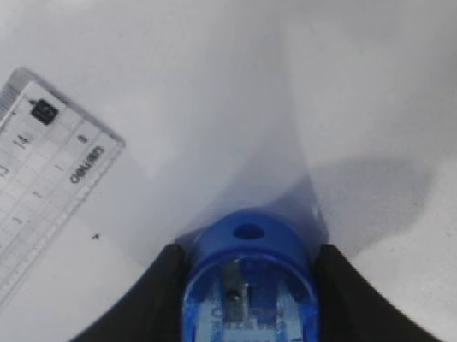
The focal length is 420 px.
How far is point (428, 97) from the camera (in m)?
0.102
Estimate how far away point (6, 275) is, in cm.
12.5
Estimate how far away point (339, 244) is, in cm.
12.0
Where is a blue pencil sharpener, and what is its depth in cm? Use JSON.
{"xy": [248, 298], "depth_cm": 10.3}
